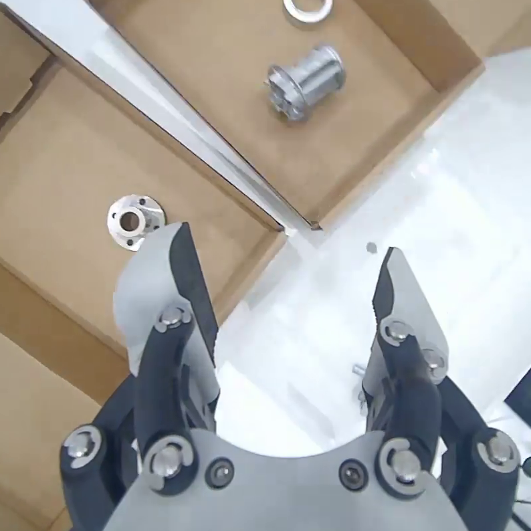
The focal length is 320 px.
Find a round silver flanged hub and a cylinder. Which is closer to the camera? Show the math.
Round silver flanged hub: pixel (136, 223), depth ≈ 31.9 cm
Cylinder: pixel (305, 83), depth ≈ 27.8 cm
Comparison: 27.8 < 31.9
Closer to the camera: cylinder
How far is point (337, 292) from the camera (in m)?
0.341
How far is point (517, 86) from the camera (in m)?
0.336
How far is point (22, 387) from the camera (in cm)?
27.5
